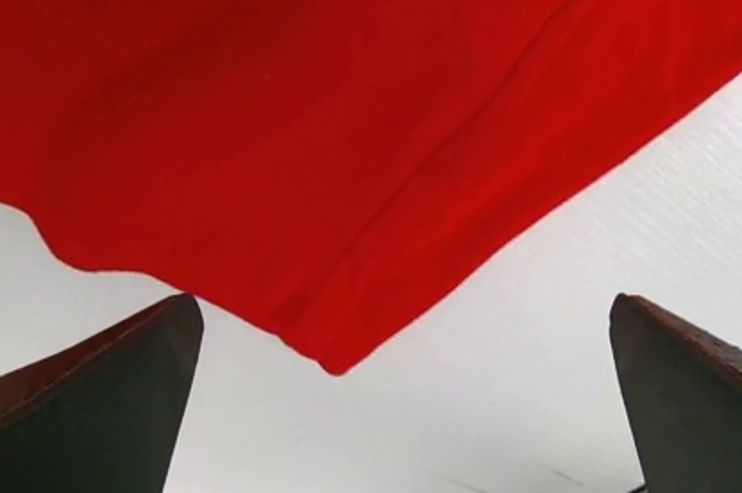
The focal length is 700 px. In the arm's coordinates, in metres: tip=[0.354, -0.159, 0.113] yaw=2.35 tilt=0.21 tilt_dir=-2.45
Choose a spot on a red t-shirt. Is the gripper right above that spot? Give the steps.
Red t-shirt: pixel (426, 24)
Where the gripper would land: (400, 98)
Offset right in the image ≈ 0.008 m
Offset up in the image ≈ 0.025 m
Image right, in the arm's axes = (cos(yaw), sin(yaw)) = (cos(2.35), sin(2.35)) = (-0.703, 0.711)
Image up, in the arm's axes = (-sin(yaw), cos(yaw)) = (-0.711, -0.703)
Move = offset right × image right + offset up × image up = 0.008 × (-0.703, 0.711) + 0.025 × (-0.711, -0.703) = (-0.023, -0.012) m
Goal = tip + move = (0.354, -0.159) + (-0.023, -0.012) = (0.331, -0.171) m
Length of the move = √((-0.023)² + (-0.012)²) = 0.026 m
Lined up (within 0.02 m)? 0.026 ≥ 0.02, so no
